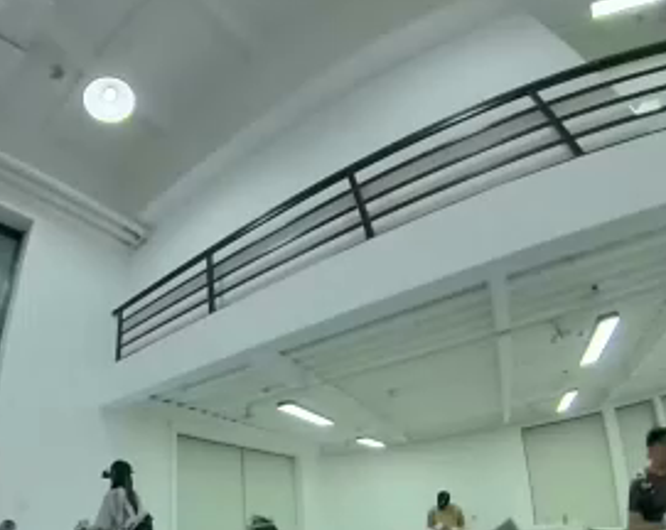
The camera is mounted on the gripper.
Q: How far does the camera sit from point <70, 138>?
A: 3.97 metres.
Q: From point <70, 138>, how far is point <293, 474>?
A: 6.64 metres.
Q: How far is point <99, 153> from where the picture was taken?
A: 4.28 metres.
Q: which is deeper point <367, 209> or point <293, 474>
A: Point <293, 474>.
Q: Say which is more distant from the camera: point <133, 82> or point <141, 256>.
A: Point <141, 256>.
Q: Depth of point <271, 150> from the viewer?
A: 4.29 metres.
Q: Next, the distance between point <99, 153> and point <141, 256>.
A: 1.46 metres.
